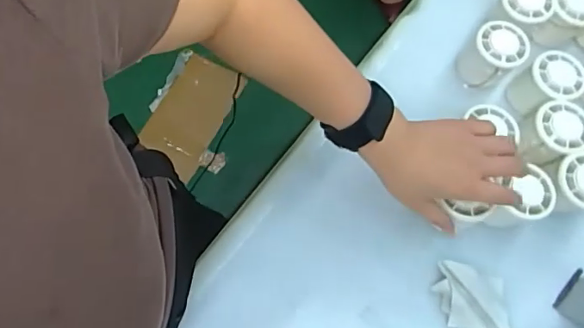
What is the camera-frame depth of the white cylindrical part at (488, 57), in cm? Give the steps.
Opposite edges: (455, 71), (524, 32)
Physical span parallel to the image plane ≈ 8.7 cm
Span in the image = sqrt((524 - 455)^2 + (71 - 32)^2) = 79 px
Focal length ≈ 490 px
Distance = focal length * physical span / span in the image = 490 * 8.7 / 79 = 54.0 cm
